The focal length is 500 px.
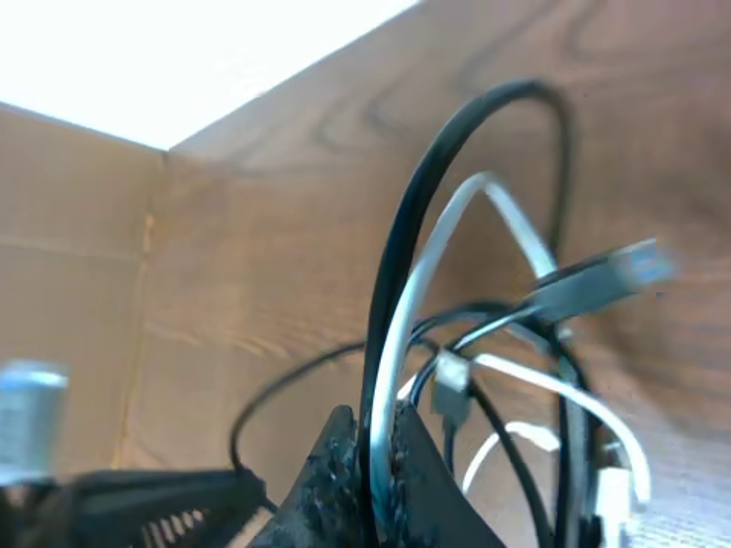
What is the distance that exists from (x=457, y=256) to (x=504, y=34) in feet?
0.583

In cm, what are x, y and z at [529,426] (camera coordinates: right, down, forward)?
(10.8, 10.1, 32.6)

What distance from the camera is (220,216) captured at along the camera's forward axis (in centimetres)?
71.3

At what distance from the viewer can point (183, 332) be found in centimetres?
75.3

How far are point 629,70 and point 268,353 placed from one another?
0.439 m

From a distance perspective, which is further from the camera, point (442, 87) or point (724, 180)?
point (442, 87)

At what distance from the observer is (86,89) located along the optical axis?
71.9 cm

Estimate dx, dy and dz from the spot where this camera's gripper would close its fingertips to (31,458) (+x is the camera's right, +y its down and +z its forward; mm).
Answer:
(-130, 38, 96)

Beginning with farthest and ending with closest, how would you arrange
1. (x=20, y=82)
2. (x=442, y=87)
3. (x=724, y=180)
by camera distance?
1. (x=20, y=82)
2. (x=442, y=87)
3. (x=724, y=180)

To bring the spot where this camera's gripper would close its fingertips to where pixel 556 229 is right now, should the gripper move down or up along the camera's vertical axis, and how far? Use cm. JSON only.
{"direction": "up", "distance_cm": 6.5}

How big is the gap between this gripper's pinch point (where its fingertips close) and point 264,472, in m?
0.496

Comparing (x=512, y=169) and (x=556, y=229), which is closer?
(x=556, y=229)

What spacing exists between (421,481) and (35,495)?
0.227 meters

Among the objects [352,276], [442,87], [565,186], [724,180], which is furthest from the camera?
[352,276]

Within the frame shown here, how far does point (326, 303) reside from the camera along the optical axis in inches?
19.80

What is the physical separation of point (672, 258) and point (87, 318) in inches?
35.50

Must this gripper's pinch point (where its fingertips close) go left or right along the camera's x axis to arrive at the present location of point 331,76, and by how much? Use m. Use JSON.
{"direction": "left", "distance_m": 0.037}

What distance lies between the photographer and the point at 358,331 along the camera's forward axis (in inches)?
18.18

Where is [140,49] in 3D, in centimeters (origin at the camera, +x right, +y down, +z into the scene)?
(-27.4, -27.4, 59.4)

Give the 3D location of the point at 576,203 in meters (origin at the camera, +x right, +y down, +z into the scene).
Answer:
(0.138, -0.046, 0.324)

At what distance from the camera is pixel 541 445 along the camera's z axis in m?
0.318

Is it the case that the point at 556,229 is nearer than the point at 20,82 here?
Yes

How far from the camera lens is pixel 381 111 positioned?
480 mm

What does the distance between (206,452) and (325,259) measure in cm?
32.8

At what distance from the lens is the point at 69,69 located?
2.184ft

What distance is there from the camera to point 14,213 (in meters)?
0.805

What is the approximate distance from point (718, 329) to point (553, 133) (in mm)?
161
